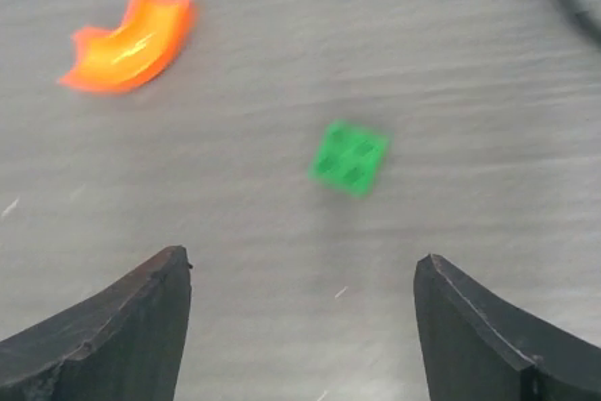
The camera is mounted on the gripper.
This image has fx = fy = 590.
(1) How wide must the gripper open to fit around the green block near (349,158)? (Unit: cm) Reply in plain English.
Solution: In reality, the green block near (349,158) is 3.4 centimetres wide.
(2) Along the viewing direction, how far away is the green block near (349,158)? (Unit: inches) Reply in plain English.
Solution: The green block near (349,158) lies at roughly 12.4 inches from the camera.
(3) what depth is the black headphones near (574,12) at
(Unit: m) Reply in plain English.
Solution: The camera is separated from the black headphones near (574,12) by 0.317 metres.
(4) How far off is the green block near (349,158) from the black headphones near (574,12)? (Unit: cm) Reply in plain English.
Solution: The straight-line distance between the black headphones near (574,12) and the green block near (349,158) is 14.7 centimetres.
